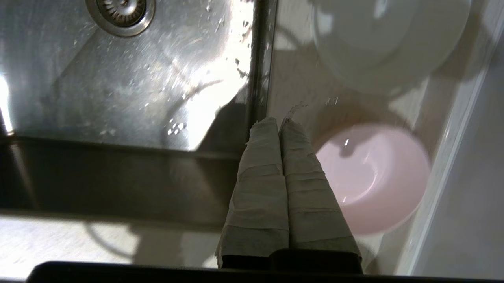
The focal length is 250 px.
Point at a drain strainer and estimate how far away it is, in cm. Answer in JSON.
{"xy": [123, 17], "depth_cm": 44.5}
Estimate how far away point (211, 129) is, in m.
0.493
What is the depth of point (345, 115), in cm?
27.5
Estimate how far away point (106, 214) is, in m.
0.328
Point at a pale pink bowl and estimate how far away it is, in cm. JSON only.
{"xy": [373, 159], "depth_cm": 28.4}
